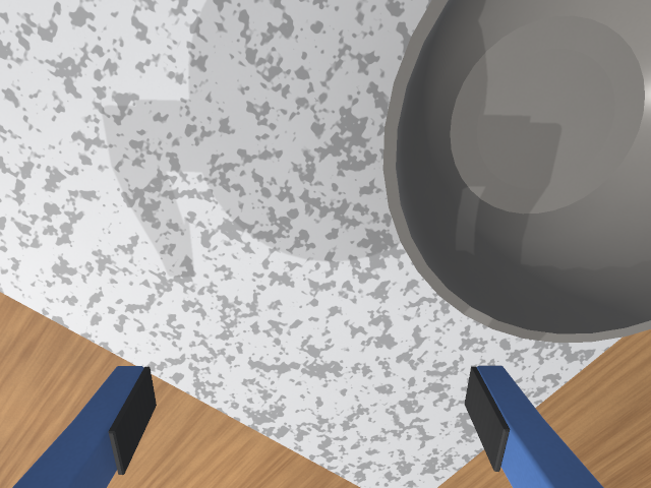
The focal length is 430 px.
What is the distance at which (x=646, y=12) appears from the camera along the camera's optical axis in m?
0.12

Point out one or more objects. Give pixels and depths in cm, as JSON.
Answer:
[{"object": "bowl", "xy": [528, 164], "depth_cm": 14.0}]

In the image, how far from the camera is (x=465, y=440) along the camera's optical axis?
0.632 ft

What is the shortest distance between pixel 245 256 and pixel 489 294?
0.275 ft

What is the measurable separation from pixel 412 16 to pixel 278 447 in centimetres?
18.0

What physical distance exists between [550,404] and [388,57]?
6.25 inches

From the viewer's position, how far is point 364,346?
0.17m

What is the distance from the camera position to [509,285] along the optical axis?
0.441 ft

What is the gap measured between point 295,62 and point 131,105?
5.4cm

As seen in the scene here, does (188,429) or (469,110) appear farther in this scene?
(188,429)

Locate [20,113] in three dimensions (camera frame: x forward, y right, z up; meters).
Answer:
(0.136, -0.097, 0.042)

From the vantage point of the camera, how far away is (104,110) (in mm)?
136

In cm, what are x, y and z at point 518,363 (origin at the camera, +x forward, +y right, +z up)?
(17.6, 7.9, -4.9)

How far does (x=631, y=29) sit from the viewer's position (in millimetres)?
123

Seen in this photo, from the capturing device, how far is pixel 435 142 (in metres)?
0.13

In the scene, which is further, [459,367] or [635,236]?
[459,367]

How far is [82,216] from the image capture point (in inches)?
5.91

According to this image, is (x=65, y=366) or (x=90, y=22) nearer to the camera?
(x=90, y=22)
